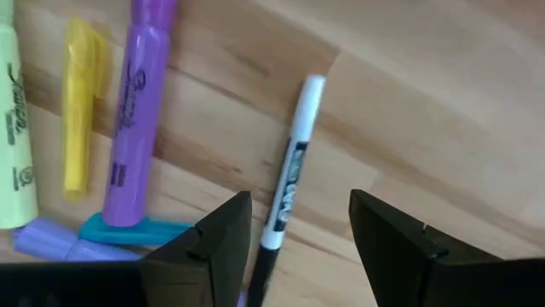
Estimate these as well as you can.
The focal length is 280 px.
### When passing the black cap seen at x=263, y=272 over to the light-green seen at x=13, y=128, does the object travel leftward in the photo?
yes

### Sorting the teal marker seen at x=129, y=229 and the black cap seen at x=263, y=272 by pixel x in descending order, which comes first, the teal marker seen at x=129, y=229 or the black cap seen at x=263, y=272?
the black cap

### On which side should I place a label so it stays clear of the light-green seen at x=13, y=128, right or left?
right

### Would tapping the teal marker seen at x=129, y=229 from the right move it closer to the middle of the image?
no

